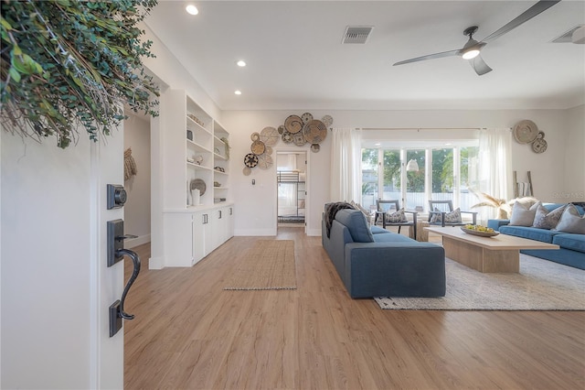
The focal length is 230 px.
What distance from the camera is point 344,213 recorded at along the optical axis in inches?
108

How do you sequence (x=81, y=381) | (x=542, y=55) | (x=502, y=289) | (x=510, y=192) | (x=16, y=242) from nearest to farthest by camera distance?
1. (x=16, y=242)
2. (x=81, y=381)
3. (x=502, y=289)
4. (x=542, y=55)
5. (x=510, y=192)

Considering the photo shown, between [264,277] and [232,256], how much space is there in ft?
3.72

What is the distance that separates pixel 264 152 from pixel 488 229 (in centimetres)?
437

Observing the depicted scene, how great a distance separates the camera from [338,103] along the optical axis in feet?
18.0

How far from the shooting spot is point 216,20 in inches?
111

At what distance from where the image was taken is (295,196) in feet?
26.5

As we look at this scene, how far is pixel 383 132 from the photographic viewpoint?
562 cm

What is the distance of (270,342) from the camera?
1.64m

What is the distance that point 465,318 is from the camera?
1.96 m

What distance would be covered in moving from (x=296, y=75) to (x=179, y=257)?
3.54 m

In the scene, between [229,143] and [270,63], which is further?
[229,143]

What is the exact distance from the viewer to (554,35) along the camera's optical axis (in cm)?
310

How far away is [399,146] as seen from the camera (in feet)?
19.5

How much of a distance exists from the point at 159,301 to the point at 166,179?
1703mm

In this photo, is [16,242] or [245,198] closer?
[16,242]

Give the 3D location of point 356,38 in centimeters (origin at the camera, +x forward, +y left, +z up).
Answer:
(312, -86, 207)

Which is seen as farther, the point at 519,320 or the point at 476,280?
the point at 476,280

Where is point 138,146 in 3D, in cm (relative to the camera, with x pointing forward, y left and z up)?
(480, 316, 100)

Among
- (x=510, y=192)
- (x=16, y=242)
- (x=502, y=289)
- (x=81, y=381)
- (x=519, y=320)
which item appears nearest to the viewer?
(x=16, y=242)

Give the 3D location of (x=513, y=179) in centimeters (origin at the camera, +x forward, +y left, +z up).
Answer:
(552, -521, 36)

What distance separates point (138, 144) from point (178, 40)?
2541 millimetres

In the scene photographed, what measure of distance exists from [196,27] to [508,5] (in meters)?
3.61
